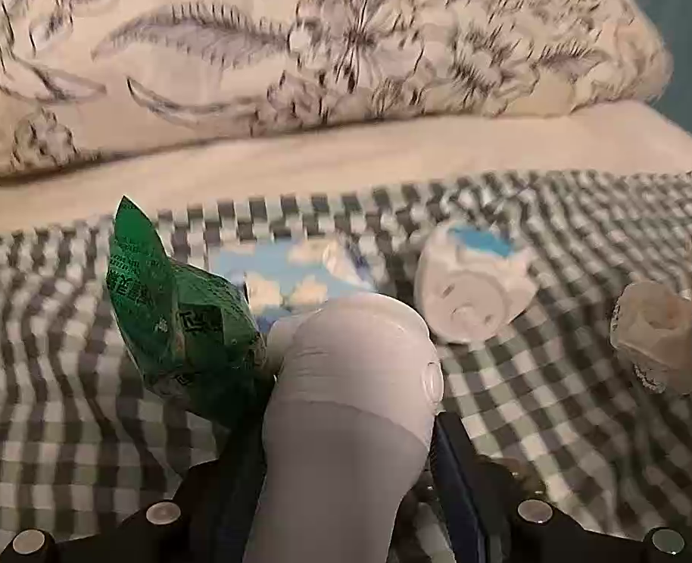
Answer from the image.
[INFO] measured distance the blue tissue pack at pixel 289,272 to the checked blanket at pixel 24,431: 0.139 m
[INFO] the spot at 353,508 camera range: 0.094 m
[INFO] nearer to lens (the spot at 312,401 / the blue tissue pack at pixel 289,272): the spot at 312,401
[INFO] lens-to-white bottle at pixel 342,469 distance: 0.098 m
